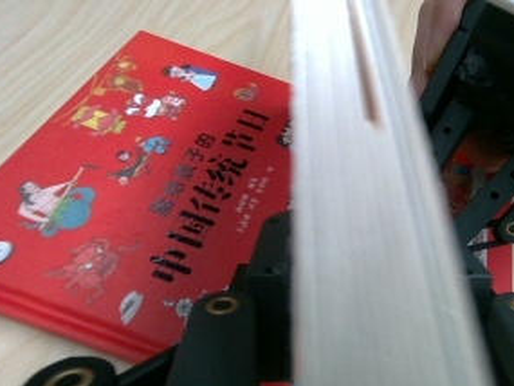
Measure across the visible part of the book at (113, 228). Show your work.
Physical span: about 17.4 cm
Endpoints: (20, 320), (267, 78)
Span in pixels = sqrt((267 - 20)^2 + (320 - 78)^2) = 346 px
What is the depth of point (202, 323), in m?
0.069
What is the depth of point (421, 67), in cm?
15.6
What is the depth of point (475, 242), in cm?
15.5
